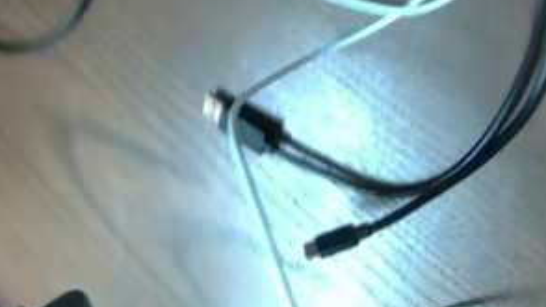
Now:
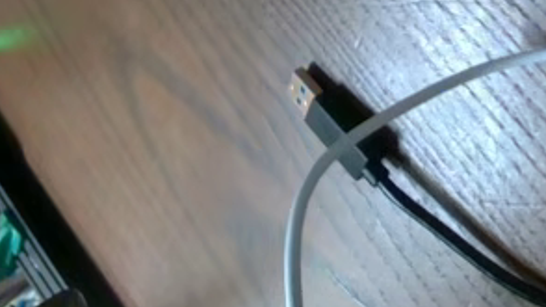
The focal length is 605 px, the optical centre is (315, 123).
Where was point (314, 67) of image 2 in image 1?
[219, 89]
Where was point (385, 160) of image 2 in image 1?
[276, 139]
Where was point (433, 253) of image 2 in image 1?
[317, 195]
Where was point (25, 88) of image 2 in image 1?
out of view
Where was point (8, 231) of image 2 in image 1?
out of view
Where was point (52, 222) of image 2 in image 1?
out of view
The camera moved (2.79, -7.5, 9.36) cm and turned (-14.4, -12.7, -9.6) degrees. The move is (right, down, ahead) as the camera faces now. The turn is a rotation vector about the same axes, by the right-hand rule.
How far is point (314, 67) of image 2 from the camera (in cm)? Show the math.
Same point in image 1: (219, 89)
Lens distortion: small
Without the rotation = (219, 89) rotated by (14.4, 12.7, 9.6) degrees = (373, -73)
Shift in y = -73 - 67 = -140 px
Pixels from centre = -73 - 123 = -196 px
Depth = (focal length * move down - pixels from centre * move ahead) / shift = (605 * (-7.5) - (-196) * 9.36) / (-140) = (-4537.5 - (-1834.56)) / (-140) = -2702.94 / (-140) = 19.3 cm
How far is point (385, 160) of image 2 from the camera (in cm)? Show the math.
Same point in image 1: (276, 139)
Lens distortion: small
Without the rotation = (276, 139) rotated by (14.4, 12.7, 9.6) degrees = (423, -11)
Shift in y = -11 - 160 = -171 px
Pixels from centre = -11 - 123 = -134 px
Depth = (focal length * move down - pixels from centre * move ahead) / shift = (605 * (-7.5) - (-134) * 9.36) / (-171) = (-4537.5 - (-1254.24)) / (-171) = -3283.26 / (-171) = 19.2 cm
